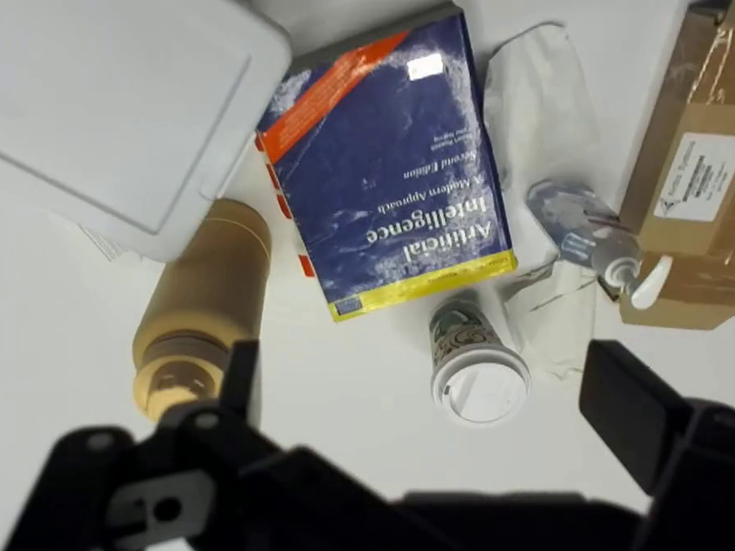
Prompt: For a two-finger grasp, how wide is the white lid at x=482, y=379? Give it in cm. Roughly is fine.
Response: Around 9 centimetres, I'd say.

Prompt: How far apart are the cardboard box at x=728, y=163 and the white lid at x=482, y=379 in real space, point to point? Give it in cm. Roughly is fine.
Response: I get 28 centimetres.

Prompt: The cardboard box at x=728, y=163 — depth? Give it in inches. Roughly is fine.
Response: It's roughly 20 inches from the lens.

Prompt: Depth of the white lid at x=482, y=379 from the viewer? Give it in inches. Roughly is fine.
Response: Close to 21 inches.

